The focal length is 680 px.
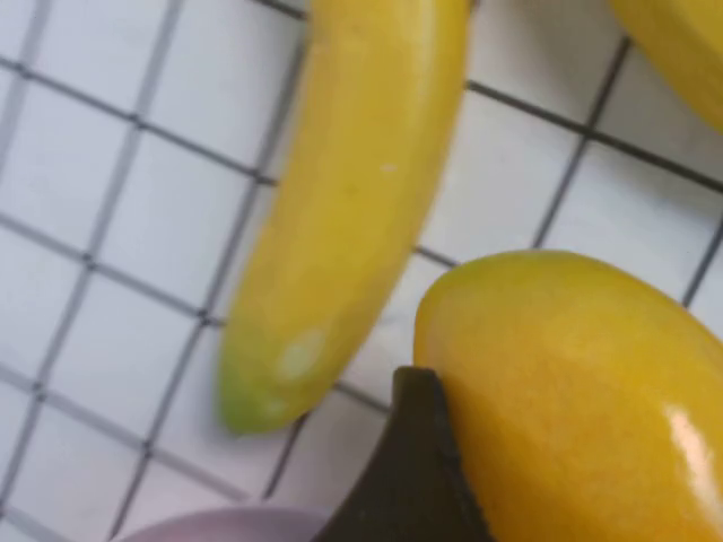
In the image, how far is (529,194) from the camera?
7.39 inches

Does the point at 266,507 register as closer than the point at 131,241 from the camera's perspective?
Yes

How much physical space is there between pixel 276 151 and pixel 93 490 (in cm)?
12.6

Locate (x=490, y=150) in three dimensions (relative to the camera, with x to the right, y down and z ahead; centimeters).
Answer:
(3.7, -3.6, 18.9)

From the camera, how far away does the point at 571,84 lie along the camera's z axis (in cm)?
18.4

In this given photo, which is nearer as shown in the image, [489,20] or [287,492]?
[489,20]

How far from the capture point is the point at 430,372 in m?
0.111

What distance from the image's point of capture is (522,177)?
0.616ft

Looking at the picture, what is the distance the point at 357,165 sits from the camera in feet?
0.542

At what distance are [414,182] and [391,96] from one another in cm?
2.1

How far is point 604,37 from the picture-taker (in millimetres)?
181

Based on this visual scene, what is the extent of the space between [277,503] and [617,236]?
122 mm

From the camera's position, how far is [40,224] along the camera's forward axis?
223 mm

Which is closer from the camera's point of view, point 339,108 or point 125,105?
point 339,108

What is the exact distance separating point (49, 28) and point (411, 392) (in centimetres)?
18.4

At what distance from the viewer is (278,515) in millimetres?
198

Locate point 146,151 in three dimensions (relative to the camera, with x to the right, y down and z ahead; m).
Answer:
(-0.066, -0.040, 0.214)
